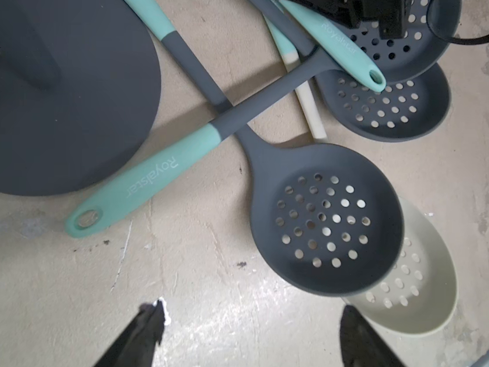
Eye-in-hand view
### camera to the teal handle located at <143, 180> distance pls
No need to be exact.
The camera is 7in from the teal handle located at <143, 180>.

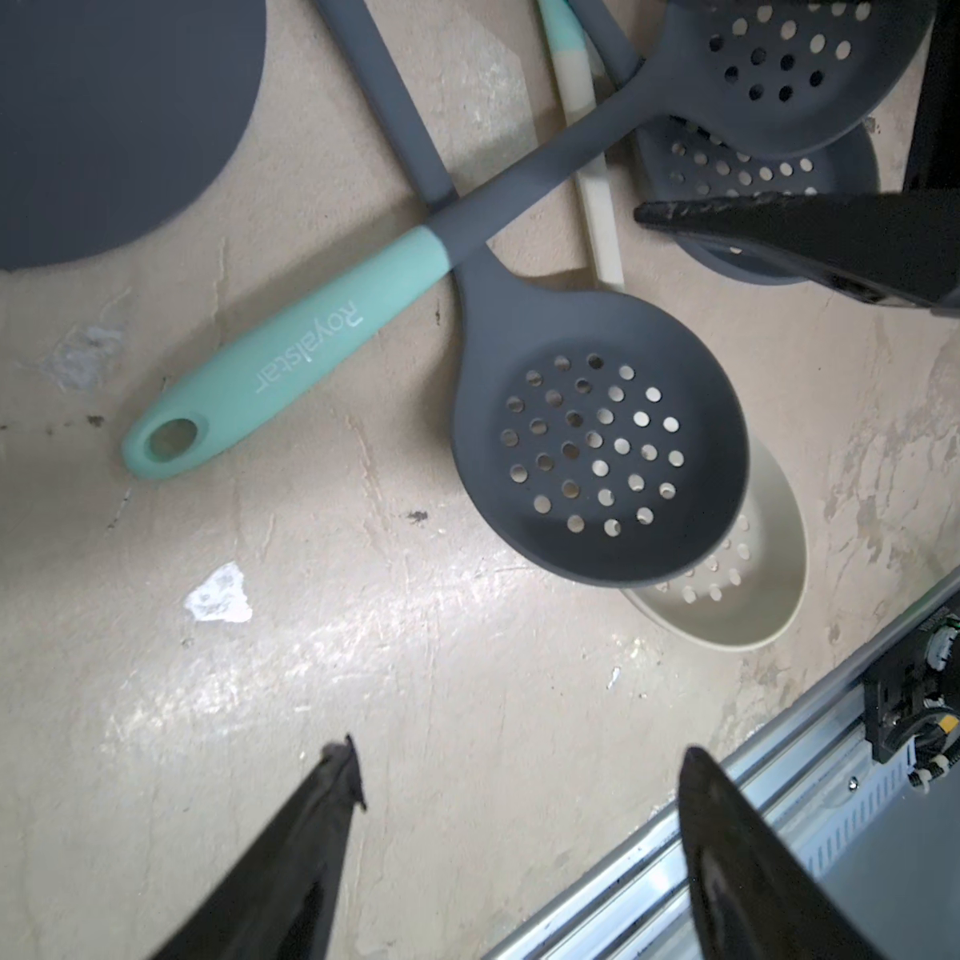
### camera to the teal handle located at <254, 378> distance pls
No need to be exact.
The camera is 6in from the teal handle located at <254, 378>.

